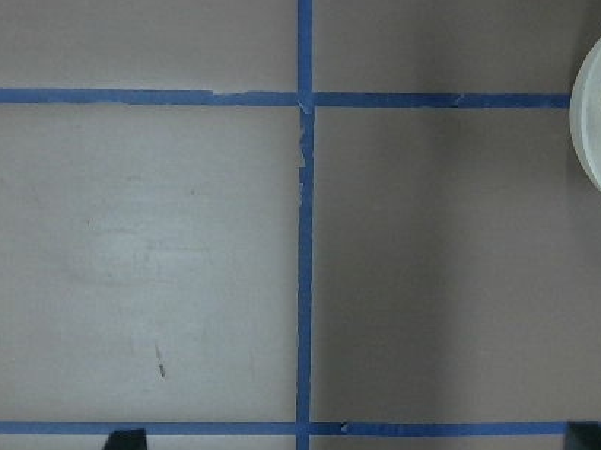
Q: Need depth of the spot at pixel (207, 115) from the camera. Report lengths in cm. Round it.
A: 45
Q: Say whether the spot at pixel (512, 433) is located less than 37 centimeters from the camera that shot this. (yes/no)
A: No
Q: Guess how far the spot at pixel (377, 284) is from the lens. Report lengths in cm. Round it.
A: 48
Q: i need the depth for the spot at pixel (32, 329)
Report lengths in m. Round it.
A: 0.48
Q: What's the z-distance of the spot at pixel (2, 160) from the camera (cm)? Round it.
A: 46
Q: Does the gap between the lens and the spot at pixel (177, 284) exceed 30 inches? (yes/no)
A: No
